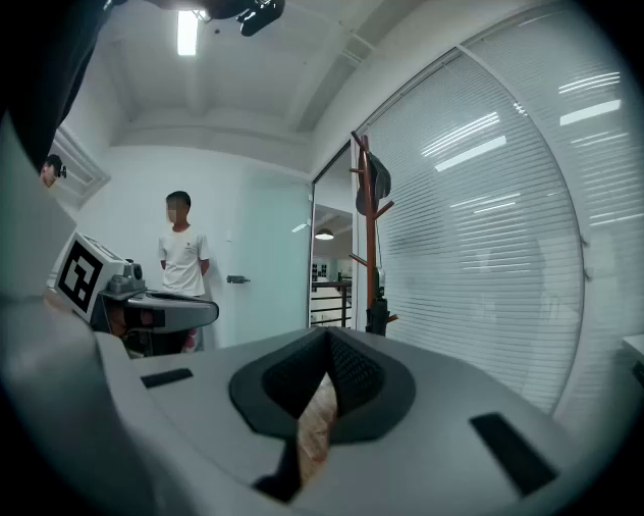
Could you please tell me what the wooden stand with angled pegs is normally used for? It is normally used for hanging coats, hats and bags.
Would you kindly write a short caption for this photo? A wide-angle view of a white room where a person in a white T-shirt stands near a frosted glass door.
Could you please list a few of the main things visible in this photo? Person, coat rack, blinds, door, ceiling light
Please tell me the depth of point (461, 237) as seen from the camera. 46.3 centimeters
